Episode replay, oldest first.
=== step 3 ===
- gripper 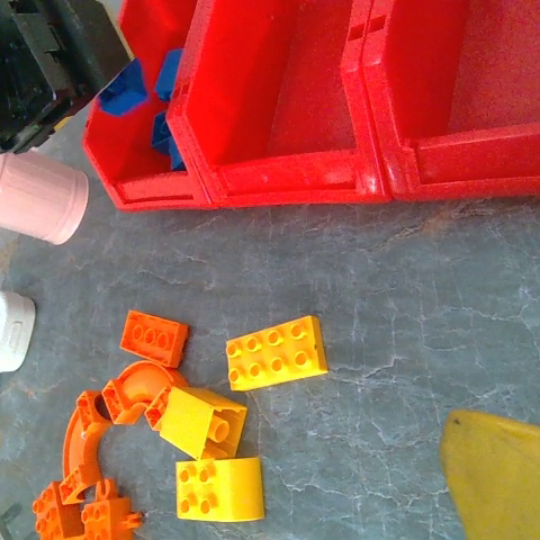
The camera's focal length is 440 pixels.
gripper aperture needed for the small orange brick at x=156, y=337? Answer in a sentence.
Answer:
A grasp on the small orange brick at x=156, y=337 requires a jaw opening of about 3.2 centimeters.
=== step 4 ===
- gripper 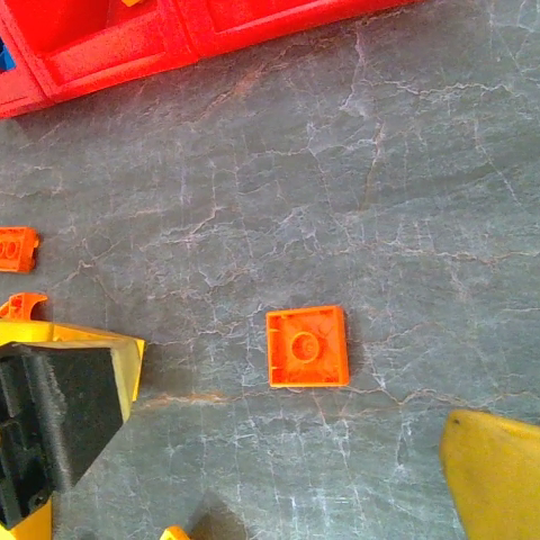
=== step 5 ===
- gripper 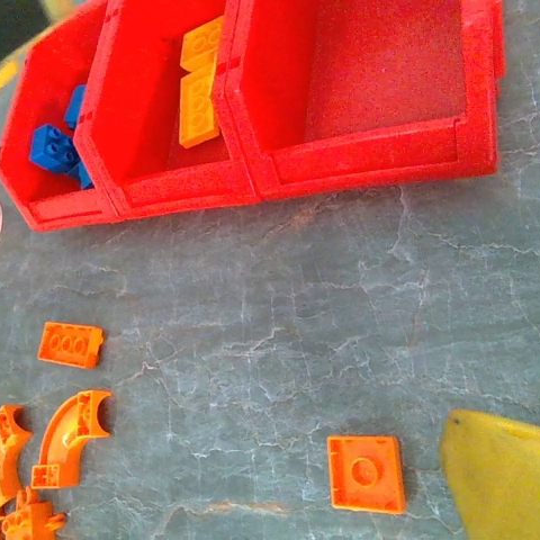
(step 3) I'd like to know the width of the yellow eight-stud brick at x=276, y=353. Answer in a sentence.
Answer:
To fit around the yellow eight-stud brick at x=276, y=353, the fingers should spread 3.2 centimeters.
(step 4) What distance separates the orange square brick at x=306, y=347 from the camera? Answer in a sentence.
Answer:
Looking through the camera, the orange square brick at x=306, y=347 is about 18.5 centimeters away.
